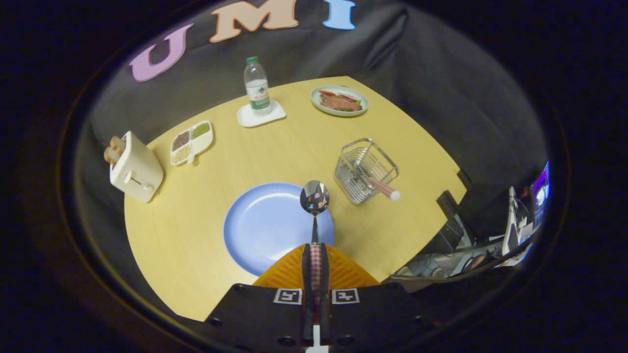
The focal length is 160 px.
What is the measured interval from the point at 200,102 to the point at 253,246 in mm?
658

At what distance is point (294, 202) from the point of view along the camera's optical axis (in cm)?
30.2

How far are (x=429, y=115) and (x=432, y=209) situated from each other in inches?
28.48

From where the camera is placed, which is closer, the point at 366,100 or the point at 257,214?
the point at 257,214

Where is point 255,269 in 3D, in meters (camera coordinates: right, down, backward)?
(-0.108, 0.173, -0.226)

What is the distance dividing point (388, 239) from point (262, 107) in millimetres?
495

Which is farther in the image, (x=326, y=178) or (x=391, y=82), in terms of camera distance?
(x=391, y=82)

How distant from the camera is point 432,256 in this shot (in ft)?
2.658

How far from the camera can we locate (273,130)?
40.6 centimetres

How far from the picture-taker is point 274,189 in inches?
11.80

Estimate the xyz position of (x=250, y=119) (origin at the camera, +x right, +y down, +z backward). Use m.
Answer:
(-0.197, -0.217, -0.413)

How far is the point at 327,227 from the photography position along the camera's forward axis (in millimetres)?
276

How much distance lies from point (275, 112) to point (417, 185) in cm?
46.2

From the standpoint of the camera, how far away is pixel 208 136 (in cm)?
35.7

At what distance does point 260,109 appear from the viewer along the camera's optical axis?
0.395m

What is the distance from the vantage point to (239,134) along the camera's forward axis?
1.276 ft

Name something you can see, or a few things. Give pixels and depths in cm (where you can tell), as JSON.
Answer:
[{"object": "blue plate", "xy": [265, 225], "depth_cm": 27.8}, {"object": "desk", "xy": [294, 141], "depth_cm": 39.0}, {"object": "spoon", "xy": [314, 196]}, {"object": "water bottle", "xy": [257, 88]}, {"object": "white coaster", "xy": [261, 115], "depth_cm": 41.9}, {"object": "cream toaster", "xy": [136, 167]}]

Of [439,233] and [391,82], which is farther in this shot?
[391,82]
